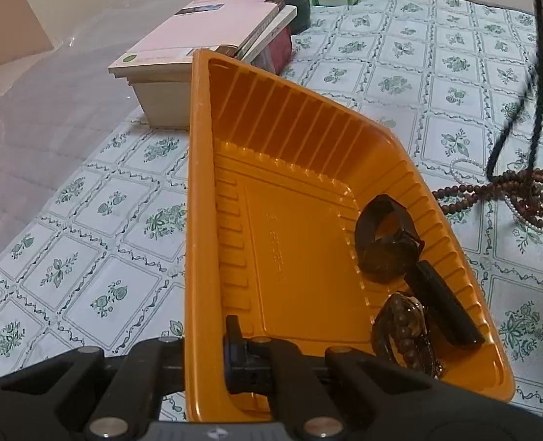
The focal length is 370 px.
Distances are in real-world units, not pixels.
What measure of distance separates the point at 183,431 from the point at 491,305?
27.7 centimetres

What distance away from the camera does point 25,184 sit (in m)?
0.470

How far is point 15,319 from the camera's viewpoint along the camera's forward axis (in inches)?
11.95

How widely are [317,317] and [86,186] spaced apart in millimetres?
354

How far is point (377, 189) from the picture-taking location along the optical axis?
0.329m

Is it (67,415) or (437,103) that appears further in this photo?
(437,103)

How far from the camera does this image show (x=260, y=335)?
0.194 meters

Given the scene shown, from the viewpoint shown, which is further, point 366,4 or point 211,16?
point 366,4

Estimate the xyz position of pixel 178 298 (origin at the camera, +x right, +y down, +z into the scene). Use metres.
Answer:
(-0.080, 0.068, 0.305)

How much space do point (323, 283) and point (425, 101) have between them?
0.309m

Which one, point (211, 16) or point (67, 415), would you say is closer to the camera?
point (67, 415)

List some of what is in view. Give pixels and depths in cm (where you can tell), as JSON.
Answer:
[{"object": "black watch", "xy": [386, 237], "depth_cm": 25.7}, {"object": "orange tray", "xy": [275, 158], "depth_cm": 31.2}, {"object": "brown bead bracelet", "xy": [405, 335]}, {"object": "pearl string", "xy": [467, 165]}]

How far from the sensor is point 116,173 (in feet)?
1.426

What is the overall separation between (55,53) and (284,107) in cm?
99.1

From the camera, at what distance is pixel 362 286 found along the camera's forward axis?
10.54 inches

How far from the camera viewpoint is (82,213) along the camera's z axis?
0.396m

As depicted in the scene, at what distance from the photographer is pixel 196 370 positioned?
0.097 m

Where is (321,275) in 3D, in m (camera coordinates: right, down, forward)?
(0.035, 0.038, 0.253)
